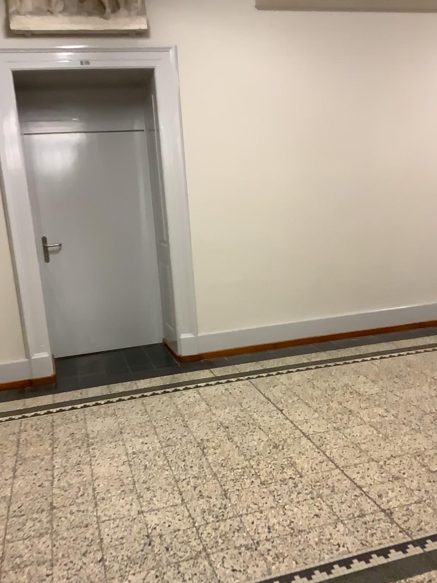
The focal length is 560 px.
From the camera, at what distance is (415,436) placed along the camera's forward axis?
10.3 feet

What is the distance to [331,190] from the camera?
490 cm

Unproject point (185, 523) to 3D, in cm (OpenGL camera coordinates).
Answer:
(-15, -102, -246)

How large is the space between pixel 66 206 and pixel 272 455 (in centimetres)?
298

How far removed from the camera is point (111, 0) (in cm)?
415

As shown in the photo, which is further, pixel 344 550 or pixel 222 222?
pixel 222 222

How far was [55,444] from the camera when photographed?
333 centimetres

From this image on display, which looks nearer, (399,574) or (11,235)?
(399,574)

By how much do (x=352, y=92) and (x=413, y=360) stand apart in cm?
231

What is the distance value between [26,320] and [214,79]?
240 cm

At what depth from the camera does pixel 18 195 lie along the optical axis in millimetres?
4141

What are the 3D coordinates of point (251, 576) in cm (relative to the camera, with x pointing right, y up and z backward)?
(12, -107, -210)

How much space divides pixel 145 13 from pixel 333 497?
3.64 meters

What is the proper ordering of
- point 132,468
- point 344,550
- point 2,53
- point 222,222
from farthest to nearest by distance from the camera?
point 222,222 → point 2,53 → point 132,468 → point 344,550

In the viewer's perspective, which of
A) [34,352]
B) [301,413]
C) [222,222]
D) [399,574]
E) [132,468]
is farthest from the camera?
[222,222]

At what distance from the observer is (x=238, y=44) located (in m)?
4.48

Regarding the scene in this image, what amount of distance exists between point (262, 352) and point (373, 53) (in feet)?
8.95

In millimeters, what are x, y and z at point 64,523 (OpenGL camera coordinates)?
(-696, -1046, -2517)

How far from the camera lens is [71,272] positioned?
4.98 metres

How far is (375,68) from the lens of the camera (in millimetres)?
4834

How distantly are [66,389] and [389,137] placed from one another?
3.44 metres

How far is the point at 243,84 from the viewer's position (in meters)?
4.55

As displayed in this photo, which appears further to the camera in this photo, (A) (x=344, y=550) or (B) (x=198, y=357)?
(B) (x=198, y=357)
